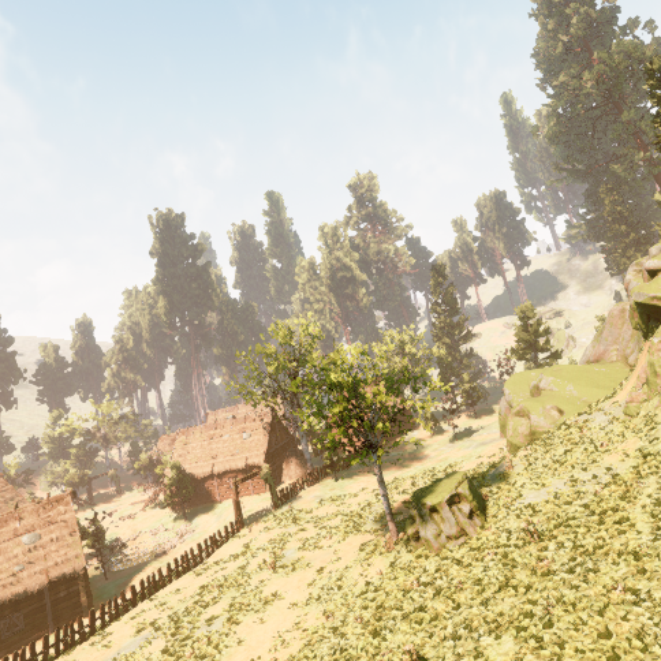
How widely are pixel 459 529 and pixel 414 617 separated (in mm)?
4633

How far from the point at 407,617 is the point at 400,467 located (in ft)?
93.2

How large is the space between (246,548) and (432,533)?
1623cm

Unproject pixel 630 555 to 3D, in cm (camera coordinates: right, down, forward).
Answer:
(937, 694, 1358)

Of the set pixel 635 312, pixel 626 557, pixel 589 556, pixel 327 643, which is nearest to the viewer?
pixel 626 557

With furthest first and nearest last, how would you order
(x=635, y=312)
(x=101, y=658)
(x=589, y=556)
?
1. (x=635, y=312)
2. (x=101, y=658)
3. (x=589, y=556)

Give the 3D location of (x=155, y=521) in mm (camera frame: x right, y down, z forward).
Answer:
(-18549, 20171, 50510)

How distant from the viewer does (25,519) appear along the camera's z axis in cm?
3488

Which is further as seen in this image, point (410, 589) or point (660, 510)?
point (410, 589)

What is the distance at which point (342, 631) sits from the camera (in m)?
18.1

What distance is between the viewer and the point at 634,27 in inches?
2498

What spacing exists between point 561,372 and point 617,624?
78.5 feet

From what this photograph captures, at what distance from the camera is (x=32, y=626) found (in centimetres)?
3178

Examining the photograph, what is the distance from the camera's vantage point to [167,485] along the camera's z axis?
4828 centimetres

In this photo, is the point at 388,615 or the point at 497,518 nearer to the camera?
the point at 388,615

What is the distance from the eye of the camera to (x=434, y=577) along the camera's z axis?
1840 centimetres

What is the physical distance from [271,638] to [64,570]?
20036 mm

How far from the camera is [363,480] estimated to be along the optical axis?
41.1 metres

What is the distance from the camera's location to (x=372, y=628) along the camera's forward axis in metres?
17.4

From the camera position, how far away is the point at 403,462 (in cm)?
4644

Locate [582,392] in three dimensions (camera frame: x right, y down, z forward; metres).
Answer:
(17.58, 4.24, 29.57)

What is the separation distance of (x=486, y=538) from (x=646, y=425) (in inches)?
339

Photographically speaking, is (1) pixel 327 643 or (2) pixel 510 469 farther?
(2) pixel 510 469
